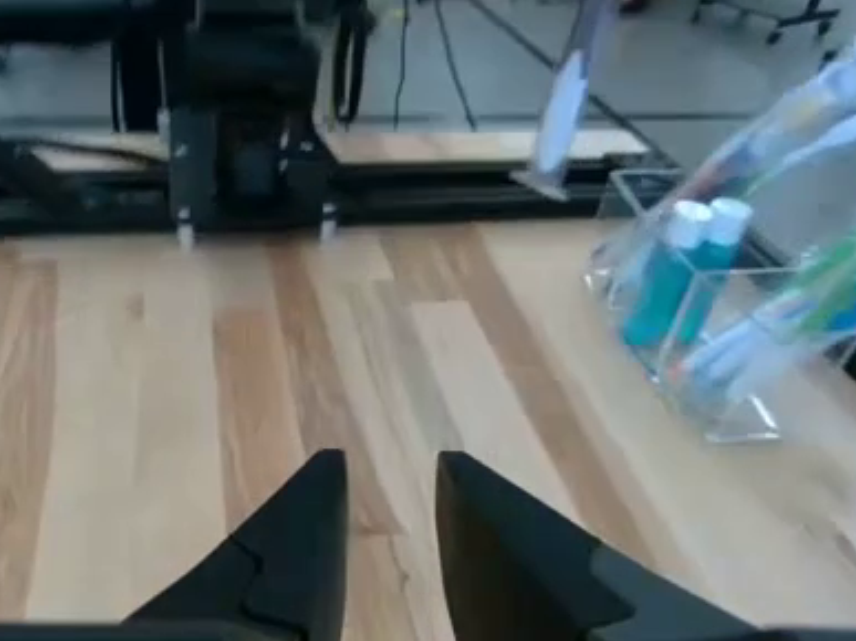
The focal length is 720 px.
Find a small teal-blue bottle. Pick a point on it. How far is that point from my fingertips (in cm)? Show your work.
Where the fingertips would meet: at (394, 478), depth ≈ 10.9 cm
Small teal-blue bottle: at (673, 253), depth ≈ 42.4 cm
Ahead = object depth - fingertip depth = 42.4 - 10.9 = 31.5 cm
Right of the fingertips ≈ 19.6 cm
Down from the fingertips ≈ -7.9 cm
Straight-line distance = √(ahead² + right² + down²) = √(31.5² + 19.6² + (-7.9)²) = 37.9 cm
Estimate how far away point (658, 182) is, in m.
0.502
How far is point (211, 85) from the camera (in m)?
0.477
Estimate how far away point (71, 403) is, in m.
0.402
